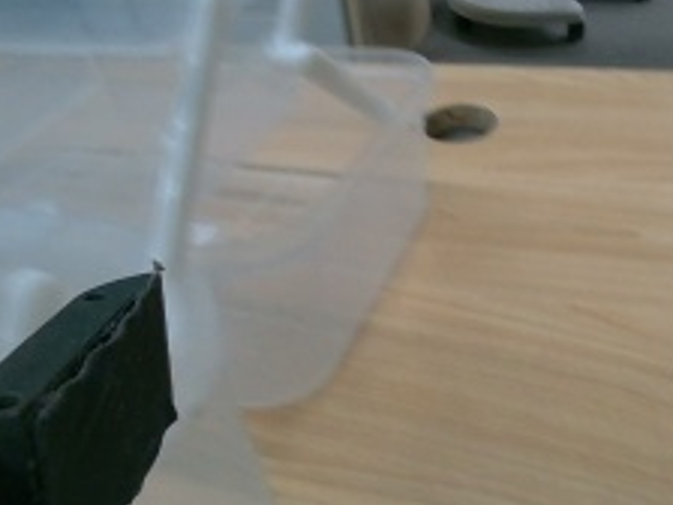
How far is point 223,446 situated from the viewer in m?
0.273

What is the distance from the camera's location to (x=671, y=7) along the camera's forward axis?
1.685 m

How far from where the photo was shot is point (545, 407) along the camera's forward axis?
10.22 inches

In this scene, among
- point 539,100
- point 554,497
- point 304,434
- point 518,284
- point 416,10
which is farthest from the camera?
point 416,10

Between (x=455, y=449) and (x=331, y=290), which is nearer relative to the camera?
(x=455, y=449)

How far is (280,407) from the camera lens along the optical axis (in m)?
0.284

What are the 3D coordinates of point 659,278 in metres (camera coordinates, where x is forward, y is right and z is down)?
(0.305, 0.155, 0.012)

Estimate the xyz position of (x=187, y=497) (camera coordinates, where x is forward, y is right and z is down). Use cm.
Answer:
(25.6, -5.8, 9.6)

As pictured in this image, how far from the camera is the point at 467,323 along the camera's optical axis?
0.303 metres

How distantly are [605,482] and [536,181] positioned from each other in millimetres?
199

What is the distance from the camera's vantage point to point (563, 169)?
15.33 inches

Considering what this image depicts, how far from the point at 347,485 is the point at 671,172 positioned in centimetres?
26.3

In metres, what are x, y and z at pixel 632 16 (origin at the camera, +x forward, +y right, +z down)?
(1.680, 0.777, -0.619)

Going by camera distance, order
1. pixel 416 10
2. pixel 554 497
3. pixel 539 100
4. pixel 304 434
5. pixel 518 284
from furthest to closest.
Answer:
pixel 416 10 → pixel 539 100 → pixel 518 284 → pixel 304 434 → pixel 554 497

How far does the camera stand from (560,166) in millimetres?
392

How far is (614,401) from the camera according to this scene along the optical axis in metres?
0.256

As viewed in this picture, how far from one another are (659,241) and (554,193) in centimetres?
6.7

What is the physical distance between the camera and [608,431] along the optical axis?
246 millimetres

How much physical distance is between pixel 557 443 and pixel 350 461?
8.1 cm

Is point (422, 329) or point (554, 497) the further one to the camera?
point (422, 329)

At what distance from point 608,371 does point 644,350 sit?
0.021 meters

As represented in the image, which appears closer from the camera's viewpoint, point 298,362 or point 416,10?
point 298,362

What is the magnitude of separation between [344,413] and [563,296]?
0.119 meters
